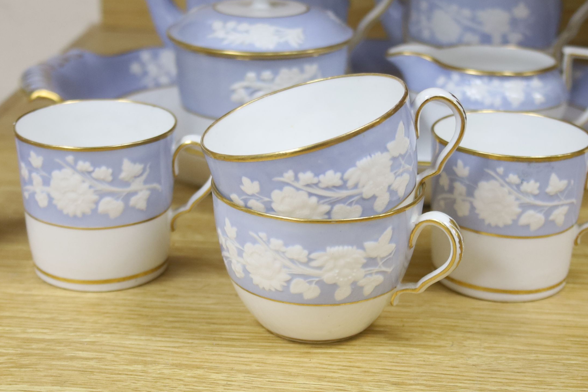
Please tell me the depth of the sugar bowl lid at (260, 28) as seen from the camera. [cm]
about 60.8 centimeters
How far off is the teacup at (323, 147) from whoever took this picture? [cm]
about 47.6 centimeters
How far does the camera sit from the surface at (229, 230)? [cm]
about 50.6 centimeters
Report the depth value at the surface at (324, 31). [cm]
about 62.2 centimeters
